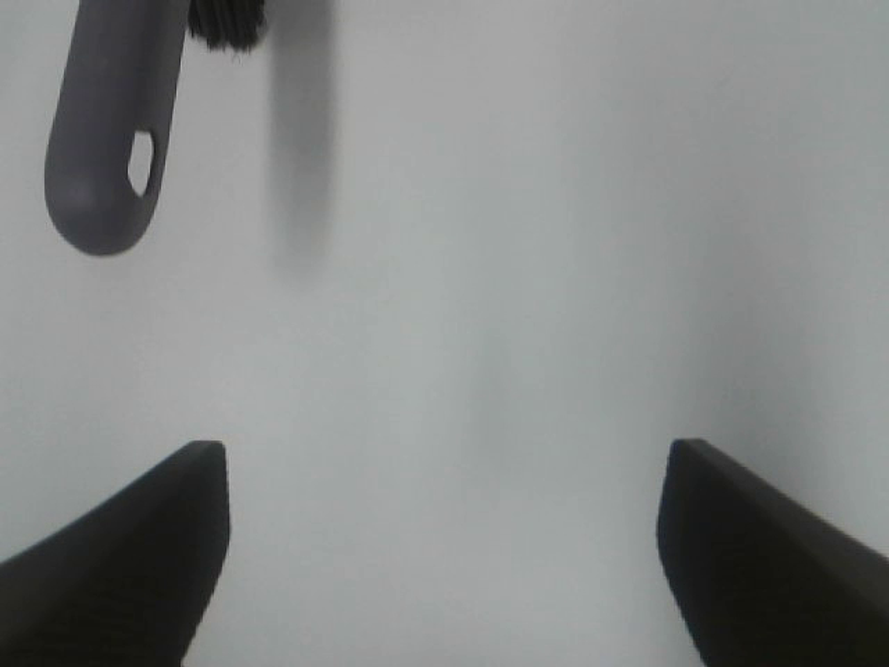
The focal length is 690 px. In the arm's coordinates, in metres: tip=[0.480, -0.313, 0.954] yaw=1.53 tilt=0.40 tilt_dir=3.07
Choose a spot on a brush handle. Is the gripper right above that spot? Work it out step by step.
Brush handle: at (125, 56)
Spot straight below the gripper: (426, 390)
Gap right in the picture ~ -0.093 m
Gap up in the picture ~ 0.109 m
Picture right, in the arm's axes = (cos(yaw), sin(yaw)) = (cos(1.53), sin(1.53)) = (0.041, 0.999)
Picture up, in the arm's axes = (-sin(yaw), cos(yaw)) = (-0.999, 0.041)
Move = gap right * picture right + gap up * picture up = -0.093 * (0.041, 0.999) + 0.109 * (-0.999, 0.041) = (-0.113, -0.088) m
New position = tip + move = (0.480, -0.313) + (-0.113, -0.088) = (0.367, -0.401) m
Distance to move = sqrt((-0.113)**2 + (-0.088)**2) = 0.143 m
Lined up (within 0.02 m)? 0.143 >= 0.02, so no
